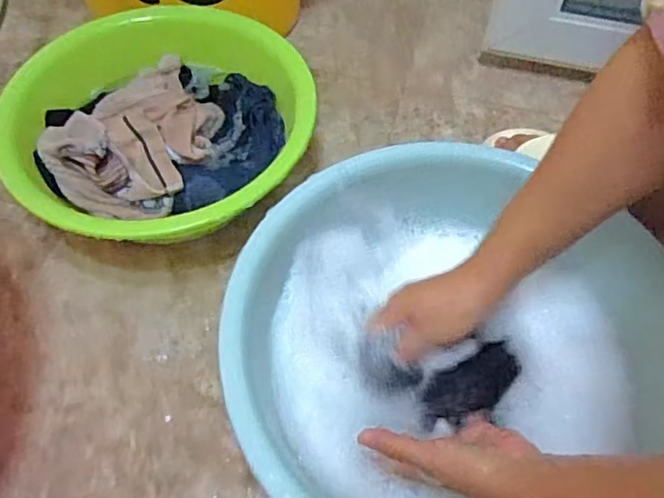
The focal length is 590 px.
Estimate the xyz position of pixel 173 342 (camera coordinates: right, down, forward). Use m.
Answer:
(-0.160, 0.093, 0.593)

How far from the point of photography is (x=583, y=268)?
0.564 metres

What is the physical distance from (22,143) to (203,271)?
0.242 meters

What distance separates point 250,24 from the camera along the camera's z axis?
70.4 centimetres

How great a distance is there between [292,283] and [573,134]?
27.0 centimetres

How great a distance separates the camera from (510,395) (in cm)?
51.2

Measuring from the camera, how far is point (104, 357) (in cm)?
57.8

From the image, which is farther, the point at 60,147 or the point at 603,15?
the point at 603,15

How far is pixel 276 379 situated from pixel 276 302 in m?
0.068

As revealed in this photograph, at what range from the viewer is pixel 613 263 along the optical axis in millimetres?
565

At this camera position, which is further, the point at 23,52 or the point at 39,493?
the point at 23,52

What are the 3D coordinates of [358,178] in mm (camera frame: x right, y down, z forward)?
(25, -67, 557)

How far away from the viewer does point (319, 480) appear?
1.549ft

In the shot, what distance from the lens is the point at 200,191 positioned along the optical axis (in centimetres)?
61.7

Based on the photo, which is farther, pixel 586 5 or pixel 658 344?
pixel 586 5

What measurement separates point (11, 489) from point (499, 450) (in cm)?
41.1

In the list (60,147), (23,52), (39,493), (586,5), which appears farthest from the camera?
(23,52)

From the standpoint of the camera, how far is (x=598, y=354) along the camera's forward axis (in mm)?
533

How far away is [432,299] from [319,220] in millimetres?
140

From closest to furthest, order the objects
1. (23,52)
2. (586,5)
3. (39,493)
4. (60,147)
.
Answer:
(39,493) → (60,147) → (586,5) → (23,52)

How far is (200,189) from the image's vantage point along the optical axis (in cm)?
61.7

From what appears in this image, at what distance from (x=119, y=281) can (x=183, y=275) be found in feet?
0.218

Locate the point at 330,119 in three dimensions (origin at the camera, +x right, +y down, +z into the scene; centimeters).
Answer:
(-0.3, -16.9, 75.6)
